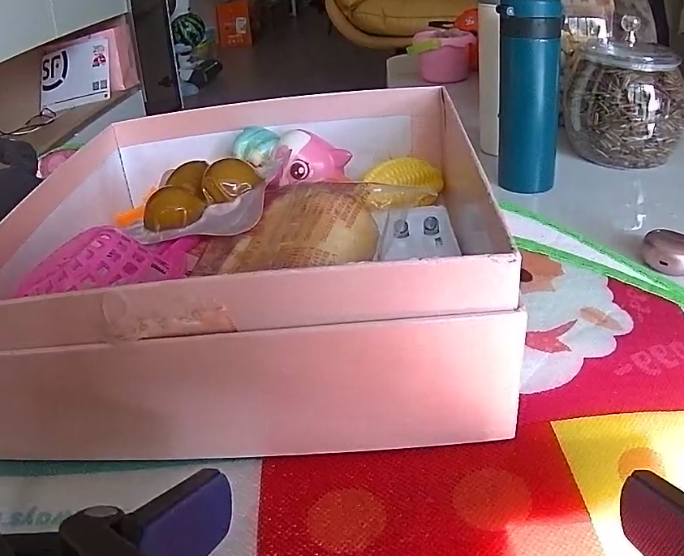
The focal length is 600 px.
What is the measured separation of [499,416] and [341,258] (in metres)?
0.08

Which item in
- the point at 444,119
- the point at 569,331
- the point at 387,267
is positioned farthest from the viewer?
the point at 444,119

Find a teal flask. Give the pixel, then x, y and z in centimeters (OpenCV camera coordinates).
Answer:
(527,92), at (18.5, -19.4, 58.0)

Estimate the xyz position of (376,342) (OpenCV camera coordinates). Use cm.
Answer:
(0.9, 1.7, 16.2)

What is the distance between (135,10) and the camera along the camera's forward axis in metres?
2.26

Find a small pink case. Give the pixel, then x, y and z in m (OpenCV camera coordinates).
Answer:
(673, 251), at (0.280, -0.027, 0.462)

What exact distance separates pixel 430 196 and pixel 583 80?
0.48 metres

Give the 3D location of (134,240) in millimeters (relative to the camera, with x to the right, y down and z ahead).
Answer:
(-82, -16, 230)

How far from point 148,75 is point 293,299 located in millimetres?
2580

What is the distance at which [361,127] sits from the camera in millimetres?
325

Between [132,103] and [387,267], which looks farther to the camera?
[132,103]

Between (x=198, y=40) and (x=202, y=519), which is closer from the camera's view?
(x=202, y=519)

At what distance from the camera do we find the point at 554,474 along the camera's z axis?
0.17 metres

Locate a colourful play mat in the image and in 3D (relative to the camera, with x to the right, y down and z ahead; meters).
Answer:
[642,368], at (0.115, 0.034, 0.211)

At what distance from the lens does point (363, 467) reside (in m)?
0.18

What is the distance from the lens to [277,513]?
0.17 m

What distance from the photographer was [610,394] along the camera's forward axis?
197 mm

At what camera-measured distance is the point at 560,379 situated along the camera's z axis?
0.20 meters

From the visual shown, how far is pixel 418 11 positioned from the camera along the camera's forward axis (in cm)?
186.9

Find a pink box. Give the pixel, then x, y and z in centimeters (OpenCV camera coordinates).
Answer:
[230,383], at (-3.3, 3.0, 17.3)

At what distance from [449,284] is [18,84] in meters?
2.29
